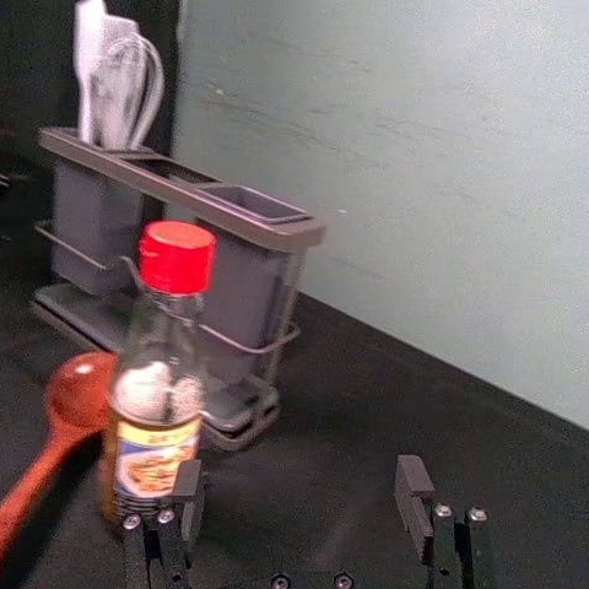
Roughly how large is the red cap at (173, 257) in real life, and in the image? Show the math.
Actual span ≈ 2.9 cm
Edge pixels: (140, 253), (211, 262)
Apparent span = sqrt((211 - 140)^2 + (262 - 253)^2) = 72 px
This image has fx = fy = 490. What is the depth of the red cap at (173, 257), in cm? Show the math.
Distance from the camera = focal length * actual span / apparent span = 490 * 2.9 / 72 = 19.7 cm
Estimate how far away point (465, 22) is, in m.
0.70
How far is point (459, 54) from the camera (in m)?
0.71
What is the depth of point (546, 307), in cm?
73.8
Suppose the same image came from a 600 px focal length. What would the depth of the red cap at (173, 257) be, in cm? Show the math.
Distance from the camera = focal length * actual span / apparent span = 600 * 2.9 / 72 = 24.2 cm
